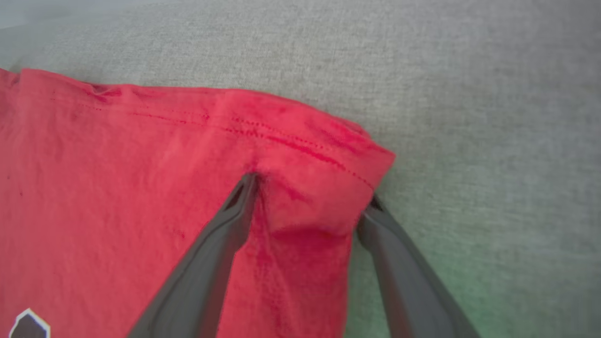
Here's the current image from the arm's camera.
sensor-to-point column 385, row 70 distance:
100 millimeters
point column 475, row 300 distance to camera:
80 millimeters
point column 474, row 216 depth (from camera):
84 millimeters
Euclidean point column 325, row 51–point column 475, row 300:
121 millimeters
